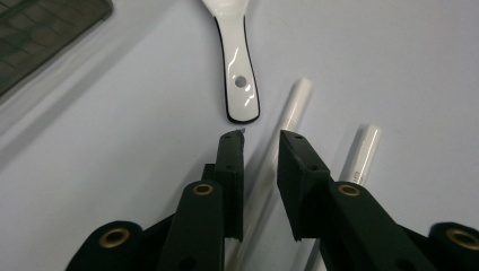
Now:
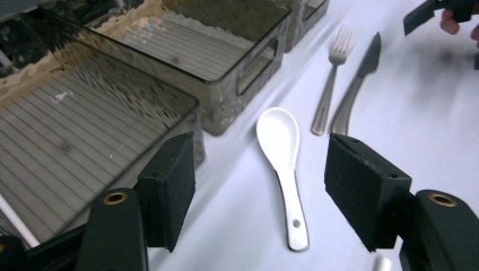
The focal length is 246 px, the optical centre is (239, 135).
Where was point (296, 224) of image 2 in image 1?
[240, 83]
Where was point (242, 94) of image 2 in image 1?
out of view
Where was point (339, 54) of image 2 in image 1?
out of view
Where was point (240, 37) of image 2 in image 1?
out of view
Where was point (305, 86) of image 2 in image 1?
out of view
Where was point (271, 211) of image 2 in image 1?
[206, 72]
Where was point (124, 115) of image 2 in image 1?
out of view
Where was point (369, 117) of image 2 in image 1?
out of view
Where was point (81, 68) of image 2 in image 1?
out of view
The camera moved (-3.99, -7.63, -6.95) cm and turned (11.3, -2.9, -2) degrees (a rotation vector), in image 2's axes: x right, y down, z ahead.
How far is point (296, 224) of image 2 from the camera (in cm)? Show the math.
Same point in image 1: (240, 83)
Lens distortion: small
Corrected for the turn = (240, 83) rotated by (-11.3, 2.9, 2) degrees = (253, 133)
Disparity in y = 133 - 224 = -91 px
Pixels from centre = 133 - 135 = -2 px
Depth = (focal length × move down - pixels from centre × move ahead) / disparity = (246 × (-7.63) - (-2) × (-6.95)) / (-91) = (-1876.98 - 13.9) / (-91) = -1890.88 / (-91) = 20.8 cm
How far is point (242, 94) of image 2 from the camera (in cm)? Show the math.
Same point in image 1: out of view, so can't triangulate
Estimated depth ≈ 25.9 cm
